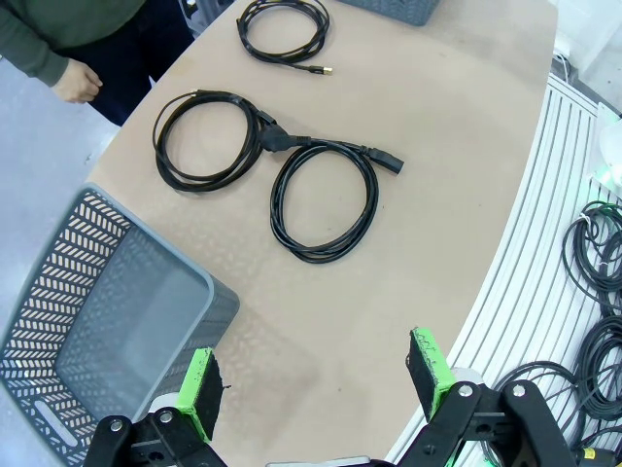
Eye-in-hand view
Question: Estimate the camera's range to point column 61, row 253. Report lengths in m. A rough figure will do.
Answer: 0.36 m

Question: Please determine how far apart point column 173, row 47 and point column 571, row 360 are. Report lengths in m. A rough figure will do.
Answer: 1.22 m

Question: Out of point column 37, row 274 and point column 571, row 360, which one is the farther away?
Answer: Point column 571, row 360

